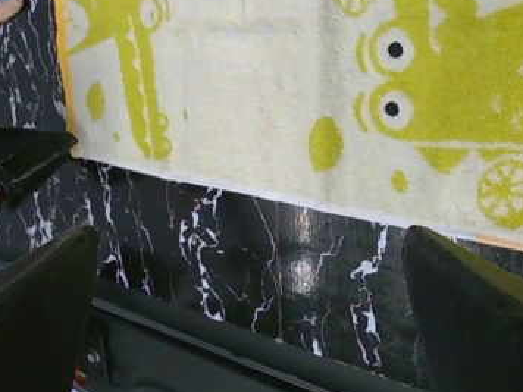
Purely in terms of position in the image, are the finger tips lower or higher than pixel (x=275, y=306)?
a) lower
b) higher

b

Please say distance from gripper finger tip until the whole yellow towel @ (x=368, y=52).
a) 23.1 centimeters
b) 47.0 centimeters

a

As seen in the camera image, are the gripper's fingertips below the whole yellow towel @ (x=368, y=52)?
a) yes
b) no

a

